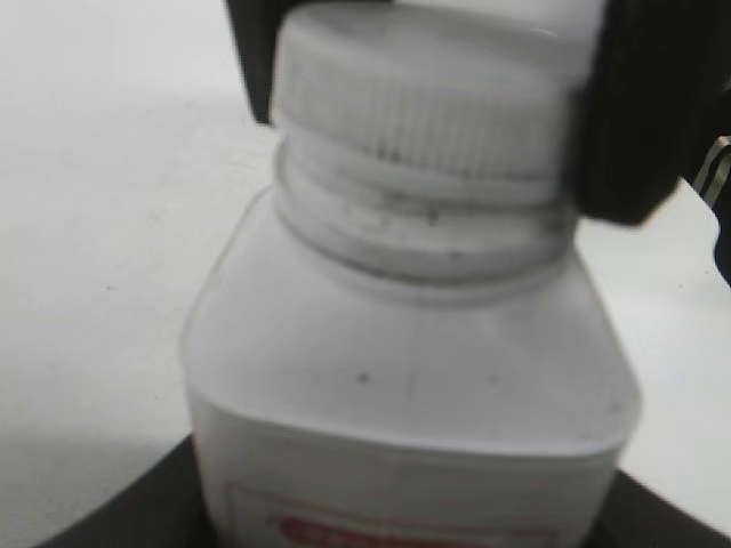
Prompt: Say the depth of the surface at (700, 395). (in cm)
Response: 19.8 cm

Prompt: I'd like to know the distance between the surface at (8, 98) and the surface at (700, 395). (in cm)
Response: 37.8 cm

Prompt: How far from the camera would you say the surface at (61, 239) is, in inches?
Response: 9.1 in

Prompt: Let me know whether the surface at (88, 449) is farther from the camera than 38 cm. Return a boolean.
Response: false

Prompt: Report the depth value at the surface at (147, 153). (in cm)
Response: 29.7 cm

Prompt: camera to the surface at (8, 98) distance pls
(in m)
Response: 0.330 m

